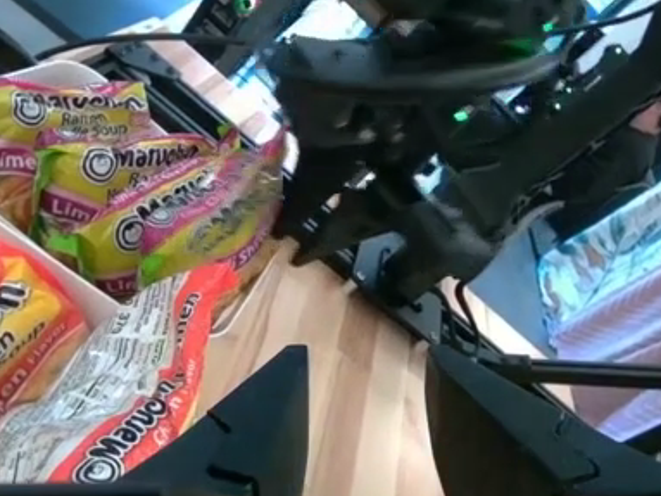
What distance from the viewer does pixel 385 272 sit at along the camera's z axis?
610 millimetres

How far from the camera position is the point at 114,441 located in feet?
0.60

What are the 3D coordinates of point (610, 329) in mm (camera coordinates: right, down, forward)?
(1547, 452, 3107)

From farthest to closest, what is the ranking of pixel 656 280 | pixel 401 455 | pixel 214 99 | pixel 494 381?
pixel 656 280, pixel 214 99, pixel 401 455, pixel 494 381

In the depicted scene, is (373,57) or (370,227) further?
(370,227)

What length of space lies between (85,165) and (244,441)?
282mm

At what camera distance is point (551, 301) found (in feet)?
11.95

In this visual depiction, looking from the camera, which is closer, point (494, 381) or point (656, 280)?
point (494, 381)

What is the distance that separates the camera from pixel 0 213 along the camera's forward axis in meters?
0.30

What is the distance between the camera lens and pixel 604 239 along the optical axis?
3656mm

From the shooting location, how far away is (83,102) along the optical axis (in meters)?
0.34

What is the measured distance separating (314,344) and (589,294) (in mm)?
3422

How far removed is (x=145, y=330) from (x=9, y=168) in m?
0.14

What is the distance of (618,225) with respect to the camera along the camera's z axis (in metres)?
3.65

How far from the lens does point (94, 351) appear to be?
0.25 meters

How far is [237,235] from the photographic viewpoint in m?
0.32

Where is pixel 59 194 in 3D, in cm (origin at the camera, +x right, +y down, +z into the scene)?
(-14.6, -2.9, 29.7)

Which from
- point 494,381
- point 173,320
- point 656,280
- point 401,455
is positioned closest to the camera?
point 494,381

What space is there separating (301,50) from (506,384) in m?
0.22

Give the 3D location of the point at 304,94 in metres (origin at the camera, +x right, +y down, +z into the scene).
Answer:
(-0.013, -0.073, 0.270)

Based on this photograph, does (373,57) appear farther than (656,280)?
No

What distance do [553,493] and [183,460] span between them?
0.04 m

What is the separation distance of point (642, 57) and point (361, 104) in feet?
0.85
